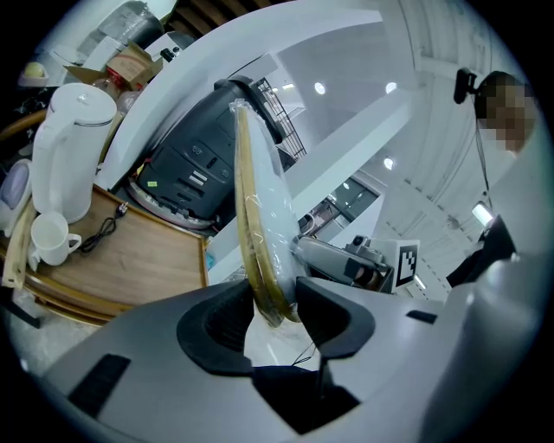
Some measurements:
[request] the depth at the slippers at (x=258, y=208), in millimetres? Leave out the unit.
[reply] 92
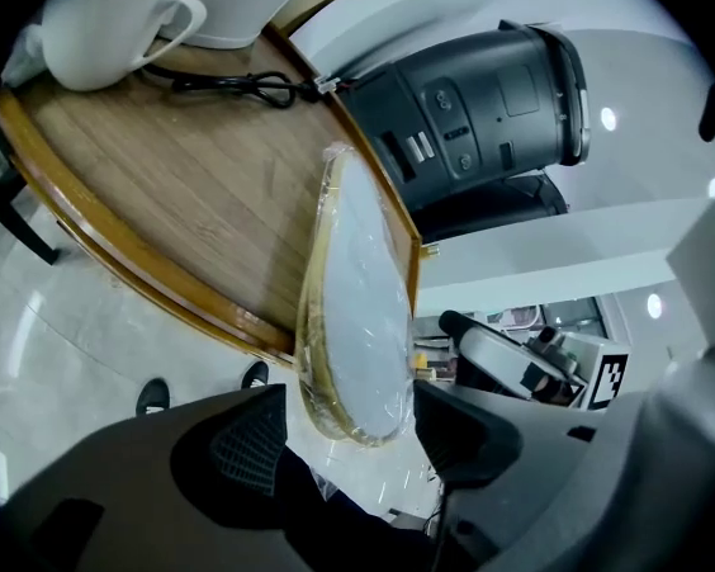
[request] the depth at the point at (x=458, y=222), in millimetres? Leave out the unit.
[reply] 903
